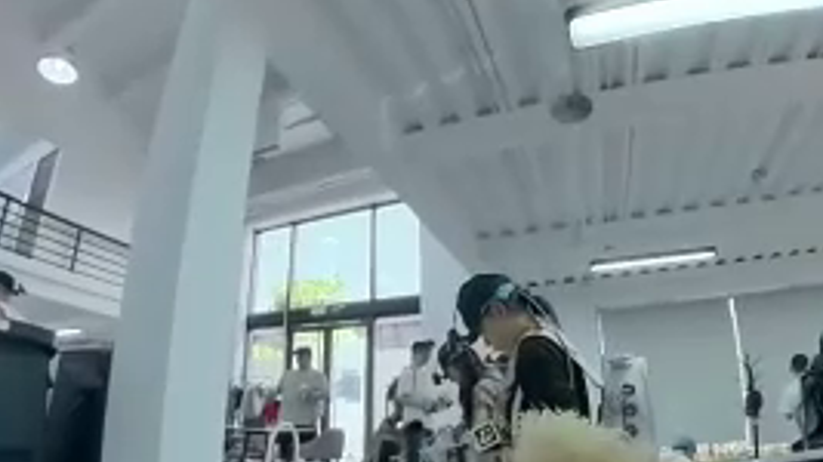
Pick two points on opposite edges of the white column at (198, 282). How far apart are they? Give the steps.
Real span: about 33.1 cm
Edges: (127, 275), (240, 287)
Span in the image = sqrt((240 - 127)^2 + (287 - 275)^2) = 114 px
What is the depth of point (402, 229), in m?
4.639
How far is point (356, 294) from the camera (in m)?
4.554
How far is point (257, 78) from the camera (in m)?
1.622
